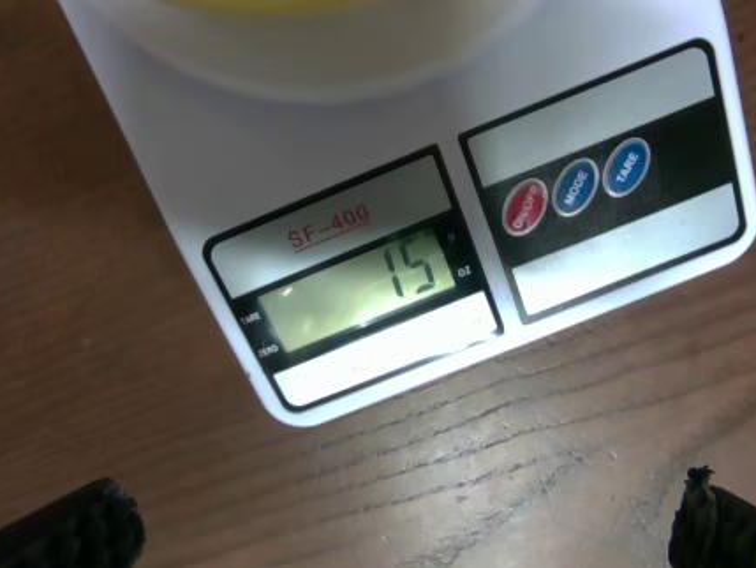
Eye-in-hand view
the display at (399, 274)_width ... 0.7 in
